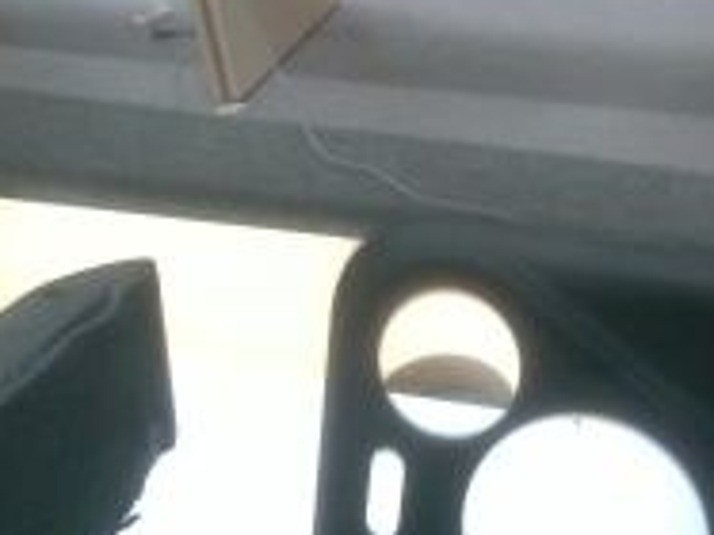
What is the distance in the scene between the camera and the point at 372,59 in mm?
1910

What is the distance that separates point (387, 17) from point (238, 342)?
74.10 inches

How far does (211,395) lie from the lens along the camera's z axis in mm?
285

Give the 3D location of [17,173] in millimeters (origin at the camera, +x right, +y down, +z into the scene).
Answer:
(-629, -179, 1683)

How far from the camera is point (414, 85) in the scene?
1796 mm

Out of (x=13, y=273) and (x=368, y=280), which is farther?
(x=13, y=273)

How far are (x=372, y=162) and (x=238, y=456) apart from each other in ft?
4.391

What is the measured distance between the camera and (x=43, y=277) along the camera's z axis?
37.4 cm

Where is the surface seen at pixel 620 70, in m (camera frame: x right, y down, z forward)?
(0.584, -0.437, 1.762)

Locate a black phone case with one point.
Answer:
[643,471]

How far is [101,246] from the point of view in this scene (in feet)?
1.270

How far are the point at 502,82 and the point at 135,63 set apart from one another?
0.854 meters

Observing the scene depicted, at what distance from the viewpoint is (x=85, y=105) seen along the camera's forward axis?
187.2cm

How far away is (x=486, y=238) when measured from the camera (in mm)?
85

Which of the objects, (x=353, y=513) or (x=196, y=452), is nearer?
(x=353, y=513)

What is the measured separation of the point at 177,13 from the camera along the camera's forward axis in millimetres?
2164

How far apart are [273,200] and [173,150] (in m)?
0.291

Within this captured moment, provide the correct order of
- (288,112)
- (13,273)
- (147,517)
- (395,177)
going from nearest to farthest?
1. (147,517)
2. (13,273)
3. (395,177)
4. (288,112)
